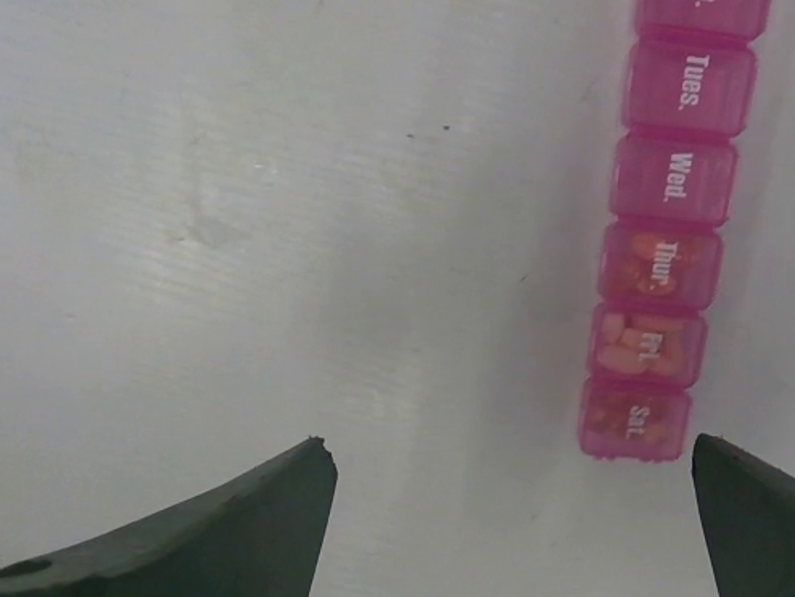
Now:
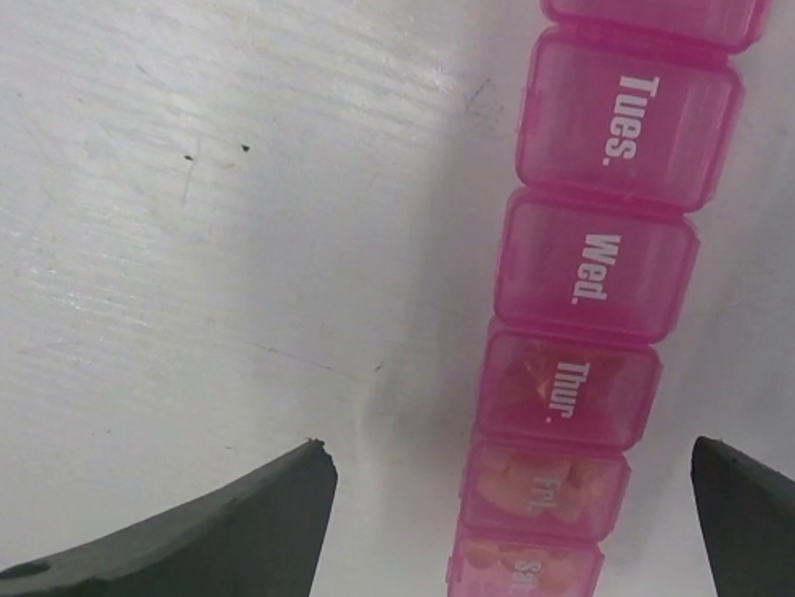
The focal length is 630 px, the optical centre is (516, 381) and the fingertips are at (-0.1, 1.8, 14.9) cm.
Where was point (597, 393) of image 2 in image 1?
[683, 267]
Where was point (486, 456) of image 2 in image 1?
[606, 322]
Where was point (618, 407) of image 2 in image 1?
[697, 277]
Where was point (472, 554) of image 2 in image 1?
[597, 406]
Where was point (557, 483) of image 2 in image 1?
[659, 337]
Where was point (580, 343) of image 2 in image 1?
[670, 230]
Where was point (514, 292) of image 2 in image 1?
[625, 194]
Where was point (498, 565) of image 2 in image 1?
[616, 413]
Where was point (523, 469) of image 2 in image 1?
[634, 330]
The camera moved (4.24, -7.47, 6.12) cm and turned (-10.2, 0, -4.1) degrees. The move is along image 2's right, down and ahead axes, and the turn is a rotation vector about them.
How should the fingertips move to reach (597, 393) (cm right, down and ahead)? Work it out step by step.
Match in image 1: (683, 267)
Lens distortion: small
With the camera's turn undone = (683, 267) rotated by (10.2, 0, 4.1) degrees = (703, 159)
Disparity in y = 159 - 393 = -234 px
Pixels from centre = 159 - 381 = -222 px
Depth = (focal length * move down - pixels from centre * move ahead) / disparity = (630 * (-7.47) - (-222) * 6.12) / (-234) = (-4706.1 - (-1358.64)) / (-234) = -3347.46 / (-234) = 14.3 cm
Right of the camera = (x - centre x) * depth / focal length = (597 - 516) * 14.3 / 630 = 1.8 cm
Down from the camera = (y - centre y) * depth / focal length = (393 - 381) * 14.3 / 630 = 0.3 cm
Offset = (right, down, depth) - fingertips = (1.8, 0.3, 14.3) - (-0.1, 1.8, 14.9) = (1.9, -1.5, -0.6) cm
Is that point where the fingertips would close? maybe
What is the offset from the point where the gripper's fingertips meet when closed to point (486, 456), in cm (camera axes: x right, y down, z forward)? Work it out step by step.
Match in image 1: (606, 322)
Lens distortion: small
With the camera's turn undone = (606, 322) rotated by (10.2, 0, 4.1) degrees = (617, 213)
Disparity in y = 213 - 456 = -243 px
Pixels from centre = 213 - 381 = -168 px
Depth = (focal length * move down - pixels from centre * move ahead) / disparity = (630 * (-7.47) - (-168) * 6.12) / (-243) = (-4706.1 - (-1028.16)) / (-243) = -3677.94 / (-243) = 15.1 cm
Right of the camera = (x - centre x) * depth / focal length = (486 - 516) * 15.1 / 630 = -0.7 cm
Down from the camera = (y - centre y) * depth / focal length = (456 - 381) * 15.1 / 630 = 1.8 cm
Offset = (right, down, depth) - fingertips = (-0.7, 1.8, 15.1) - (-0.1, 1.8, 14.9) = (-0.6, 0.0, 0.2) cm
Is that point where the fingertips would close? yes
